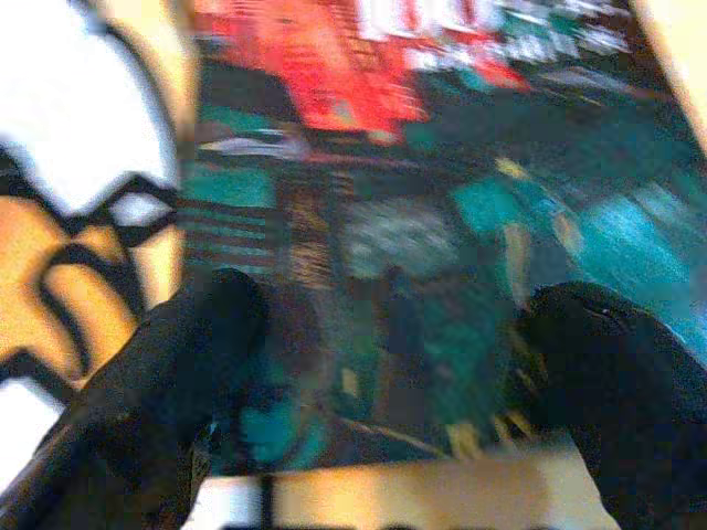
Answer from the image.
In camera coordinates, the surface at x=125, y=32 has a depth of 13.8 cm.
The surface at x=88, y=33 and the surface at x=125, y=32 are 1.1 cm apart.
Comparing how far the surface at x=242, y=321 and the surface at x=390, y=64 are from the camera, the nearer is the surface at x=242, y=321.
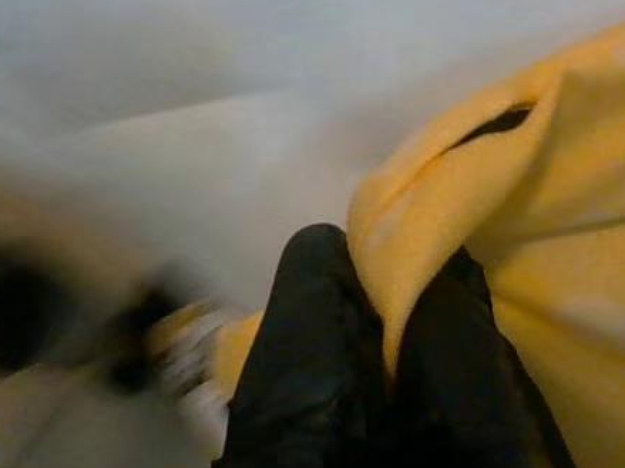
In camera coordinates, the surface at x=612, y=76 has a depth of 7.2 cm.
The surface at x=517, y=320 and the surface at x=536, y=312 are 0.3 cm apart.
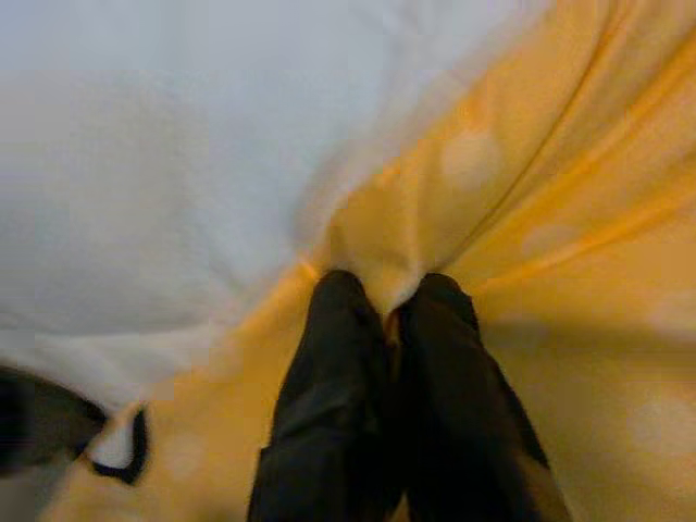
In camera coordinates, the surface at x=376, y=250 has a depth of 8.6 cm.
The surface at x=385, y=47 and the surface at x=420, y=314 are 4.9 cm apart.
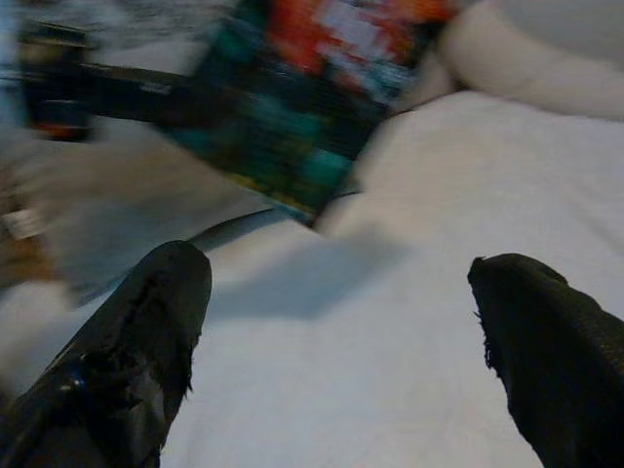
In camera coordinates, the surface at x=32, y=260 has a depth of 41.3 cm.
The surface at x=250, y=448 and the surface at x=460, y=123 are 77.9 cm apart.
